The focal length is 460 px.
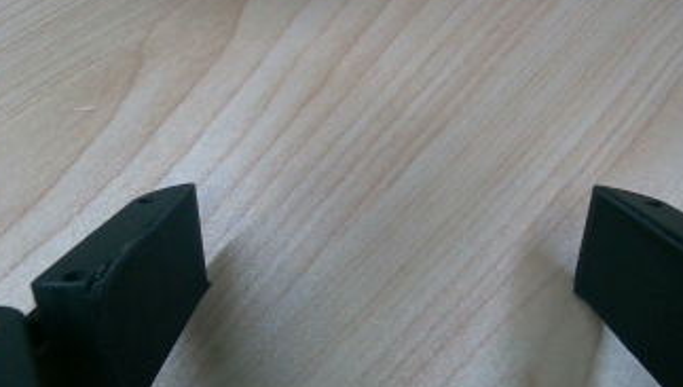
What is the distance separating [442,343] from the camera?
95 mm

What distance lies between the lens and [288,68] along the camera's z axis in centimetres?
12.9

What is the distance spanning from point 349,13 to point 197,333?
98mm

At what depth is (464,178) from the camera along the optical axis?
0.368ft

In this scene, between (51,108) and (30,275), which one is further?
(51,108)

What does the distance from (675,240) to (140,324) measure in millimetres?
79

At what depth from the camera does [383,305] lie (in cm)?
9.9

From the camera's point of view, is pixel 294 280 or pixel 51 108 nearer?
pixel 294 280

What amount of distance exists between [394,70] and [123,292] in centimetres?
9.2

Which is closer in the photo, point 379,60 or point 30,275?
point 30,275

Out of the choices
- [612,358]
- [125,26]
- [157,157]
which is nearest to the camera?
[612,358]

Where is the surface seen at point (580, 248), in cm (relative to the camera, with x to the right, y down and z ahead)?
(5.5, 1.3, 10.4)

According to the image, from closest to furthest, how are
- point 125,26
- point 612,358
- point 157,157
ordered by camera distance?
point 612,358 < point 157,157 < point 125,26

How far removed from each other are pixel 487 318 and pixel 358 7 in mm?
96

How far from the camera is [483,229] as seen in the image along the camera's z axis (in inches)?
4.18

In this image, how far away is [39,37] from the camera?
0.446ft

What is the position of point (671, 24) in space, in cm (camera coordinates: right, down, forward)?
(9.8, -5.0, 13.4)

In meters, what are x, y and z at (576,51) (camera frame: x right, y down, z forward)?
(0.067, -0.040, 0.130)

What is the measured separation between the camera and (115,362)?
2.41 inches

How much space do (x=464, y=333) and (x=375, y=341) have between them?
1.9 cm

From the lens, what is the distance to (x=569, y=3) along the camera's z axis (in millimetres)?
139

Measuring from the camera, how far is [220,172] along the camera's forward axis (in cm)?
11.5

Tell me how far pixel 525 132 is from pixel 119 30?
11.8cm
